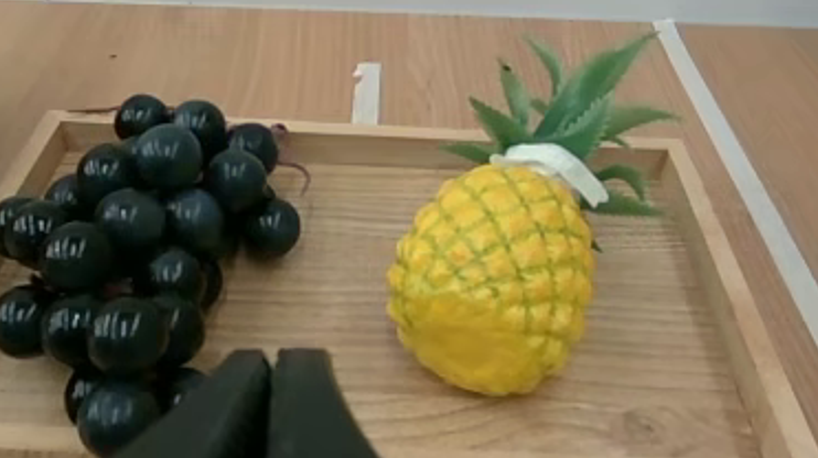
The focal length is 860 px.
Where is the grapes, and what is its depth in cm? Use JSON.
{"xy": [137, 245], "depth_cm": 24.9}
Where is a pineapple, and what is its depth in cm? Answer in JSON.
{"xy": [499, 280], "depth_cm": 22.6}
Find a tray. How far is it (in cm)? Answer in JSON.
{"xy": [413, 430], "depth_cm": 24.6}
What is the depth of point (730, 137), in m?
0.388
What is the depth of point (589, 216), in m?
0.328
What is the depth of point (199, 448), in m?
0.082
